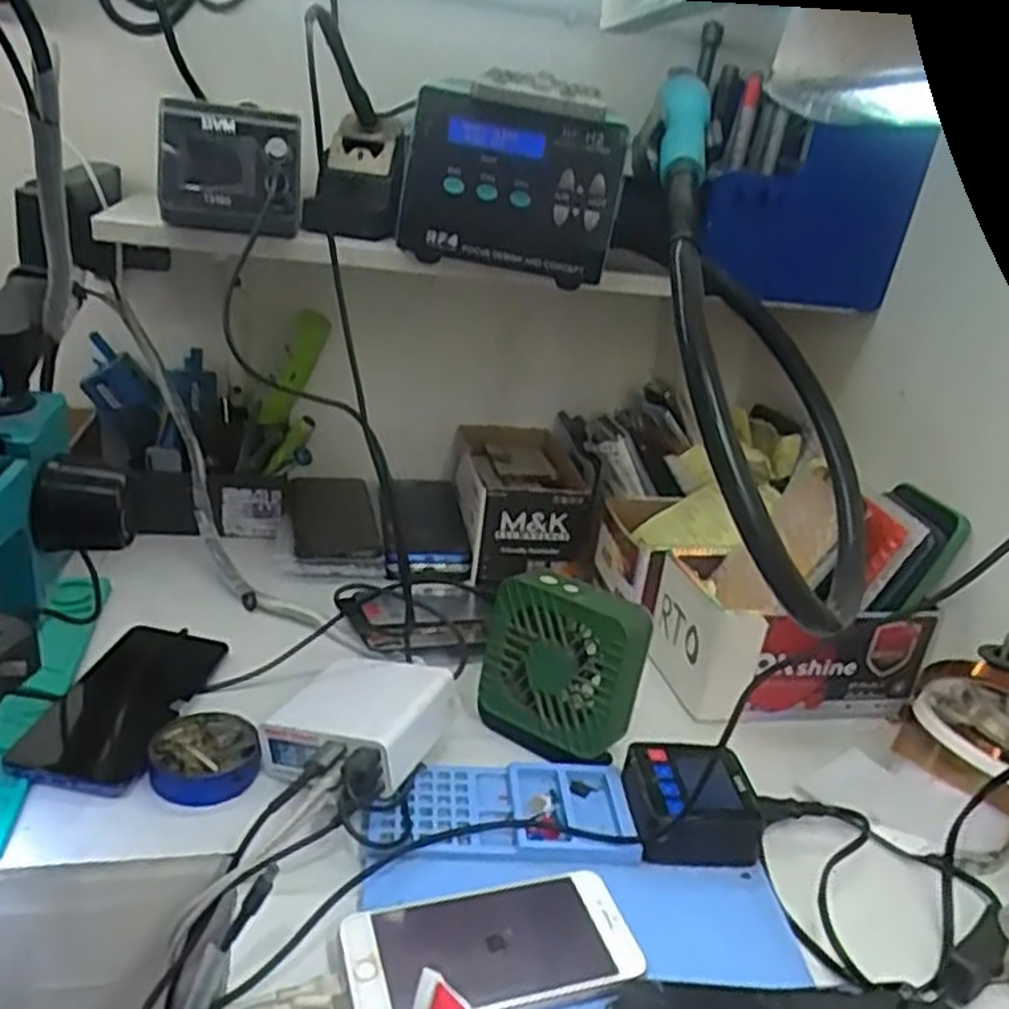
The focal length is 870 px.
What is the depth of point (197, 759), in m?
0.504
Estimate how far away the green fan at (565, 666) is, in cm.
55.1
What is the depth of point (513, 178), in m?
0.573
